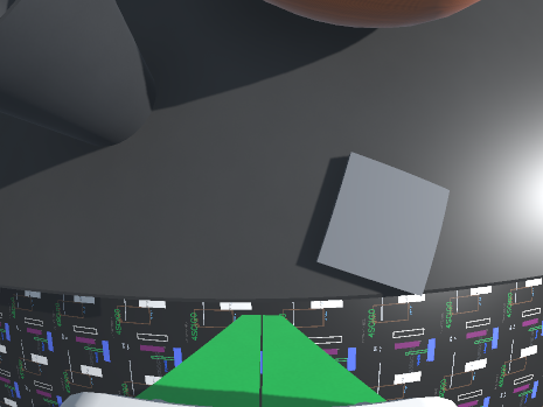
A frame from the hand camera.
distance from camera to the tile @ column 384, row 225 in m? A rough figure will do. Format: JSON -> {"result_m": 0.13}
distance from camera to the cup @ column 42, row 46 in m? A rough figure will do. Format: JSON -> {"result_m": 0.07}
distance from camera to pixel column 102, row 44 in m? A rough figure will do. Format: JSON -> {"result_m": 0.09}
